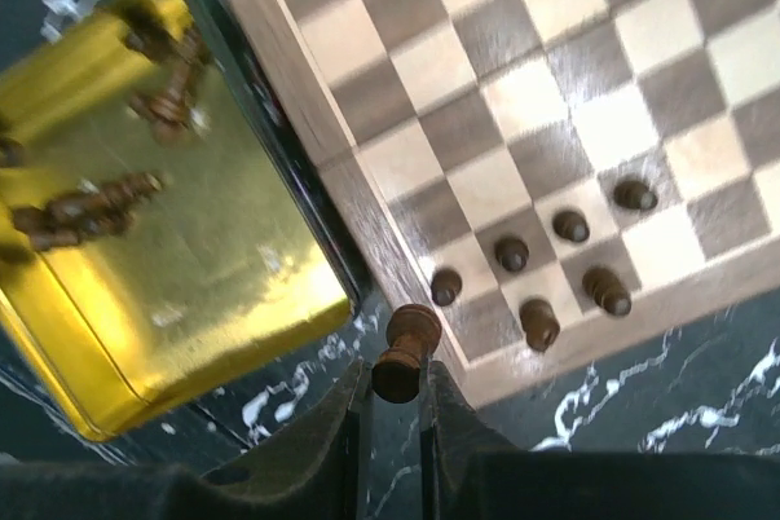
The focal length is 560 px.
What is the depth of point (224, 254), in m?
0.304
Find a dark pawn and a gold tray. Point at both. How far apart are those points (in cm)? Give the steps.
Dark pawn: at (604, 287), depth ≈ 24.4 cm
Gold tray: at (144, 313), depth ≈ 31.9 cm
Difference in the image plane ≈ 23.9 cm
Depth difference = 31.9 - 24.4 = 7.5 cm
Distance = √(difference in the image plane² + depth difference²) = √(23.9² + 7.5²) = 25.0 cm
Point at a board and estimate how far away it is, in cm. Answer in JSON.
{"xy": [483, 102], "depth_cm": 24.8}
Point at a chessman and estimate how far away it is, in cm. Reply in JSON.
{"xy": [635, 197], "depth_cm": 24.2}
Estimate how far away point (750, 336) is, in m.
0.292
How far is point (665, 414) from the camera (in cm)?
30.9
